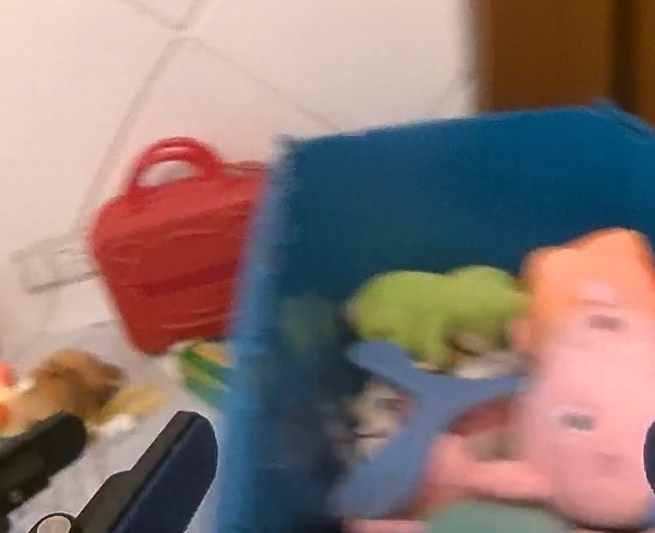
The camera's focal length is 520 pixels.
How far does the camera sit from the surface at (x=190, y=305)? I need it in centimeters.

74.0 cm

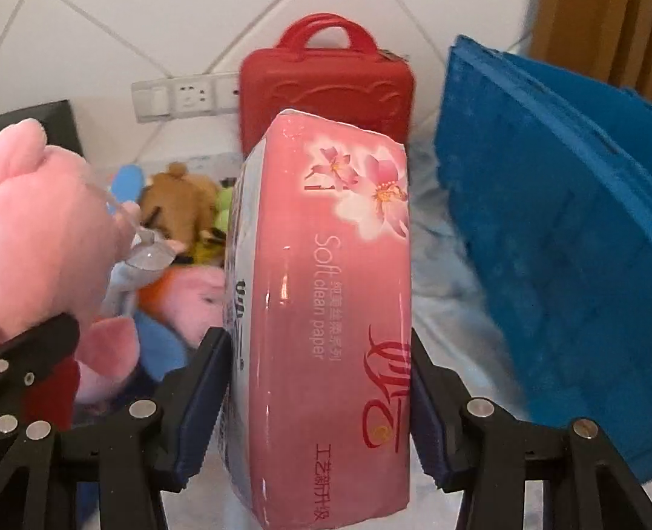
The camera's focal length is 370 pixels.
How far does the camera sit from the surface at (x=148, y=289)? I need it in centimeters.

38.3 cm

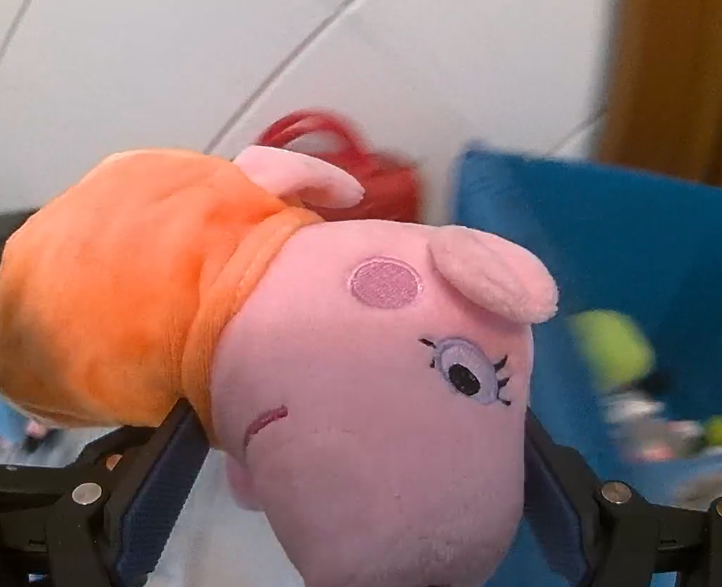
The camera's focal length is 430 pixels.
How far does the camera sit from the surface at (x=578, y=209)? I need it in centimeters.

47.2 cm

